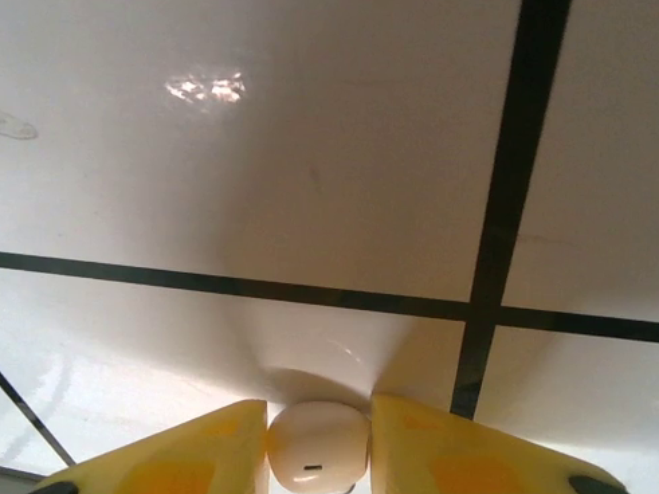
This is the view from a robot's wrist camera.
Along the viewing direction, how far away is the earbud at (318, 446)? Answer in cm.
Roughly 9.1cm from the viewpoint.

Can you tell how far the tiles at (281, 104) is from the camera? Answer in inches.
2.2in from the camera.

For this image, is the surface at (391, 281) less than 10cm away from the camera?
Yes

